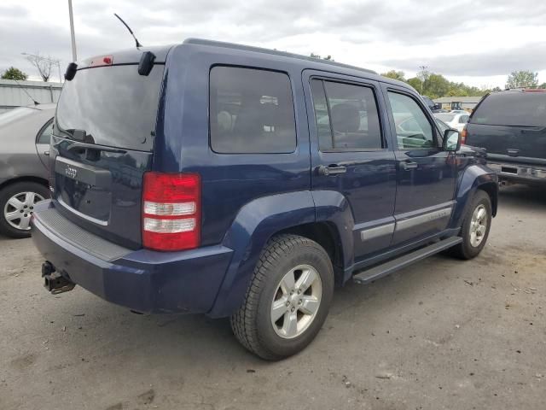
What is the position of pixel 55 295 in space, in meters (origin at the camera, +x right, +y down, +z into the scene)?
(-1.85, 0.77, 3.68)

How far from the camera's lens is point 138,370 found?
273 cm

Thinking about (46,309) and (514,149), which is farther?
(514,149)

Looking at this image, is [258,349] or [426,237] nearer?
[258,349]

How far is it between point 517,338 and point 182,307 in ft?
8.09

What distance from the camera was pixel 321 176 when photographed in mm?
2844

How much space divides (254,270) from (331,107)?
129 cm

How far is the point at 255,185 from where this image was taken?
248 cm

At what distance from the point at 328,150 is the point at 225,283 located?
1160 millimetres

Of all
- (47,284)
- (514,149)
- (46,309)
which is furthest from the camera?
(514,149)

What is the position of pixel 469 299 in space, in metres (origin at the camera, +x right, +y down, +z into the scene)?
(1.74, 0.84, 3.85)

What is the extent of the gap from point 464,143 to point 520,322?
5316 millimetres

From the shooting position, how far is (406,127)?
3.77m

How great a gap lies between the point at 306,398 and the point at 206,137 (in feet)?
5.15

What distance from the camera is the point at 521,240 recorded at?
18.6ft

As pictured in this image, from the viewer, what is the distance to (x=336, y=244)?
3053 millimetres

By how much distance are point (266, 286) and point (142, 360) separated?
3.30ft

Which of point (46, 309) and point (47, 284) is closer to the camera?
point (47, 284)

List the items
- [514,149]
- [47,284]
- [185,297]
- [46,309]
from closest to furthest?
[185,297] → [47,284] → [46,309] → [514,149]

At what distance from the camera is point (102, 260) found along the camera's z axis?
2.35 m

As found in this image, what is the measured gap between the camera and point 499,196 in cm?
850

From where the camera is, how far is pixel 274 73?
272 centimetres

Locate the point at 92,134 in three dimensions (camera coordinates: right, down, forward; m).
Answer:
(-1.11, -0.43, 2.67)
